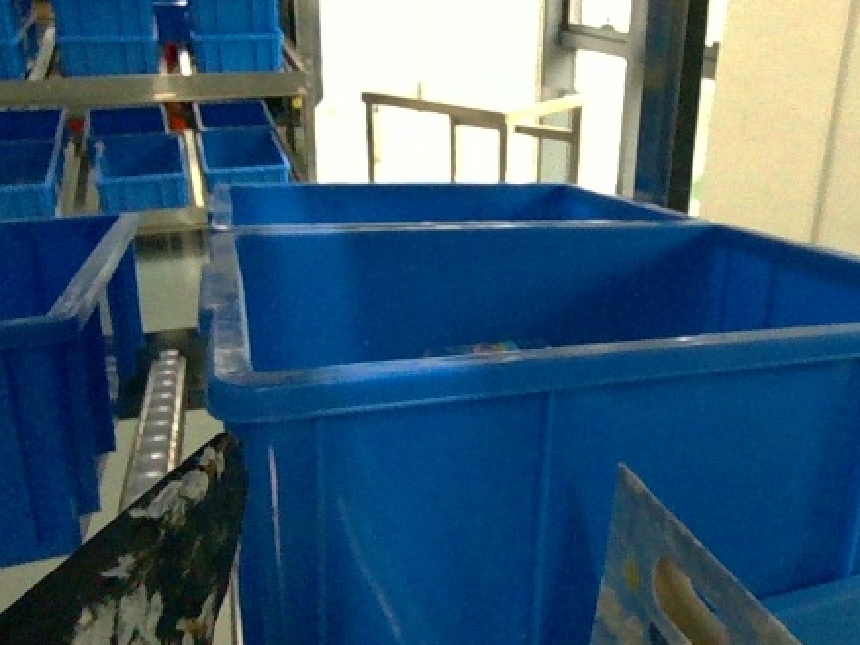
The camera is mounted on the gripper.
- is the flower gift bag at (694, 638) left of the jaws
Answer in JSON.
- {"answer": false}
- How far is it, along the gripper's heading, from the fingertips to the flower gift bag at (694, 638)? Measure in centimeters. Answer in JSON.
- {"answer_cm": 8.5}
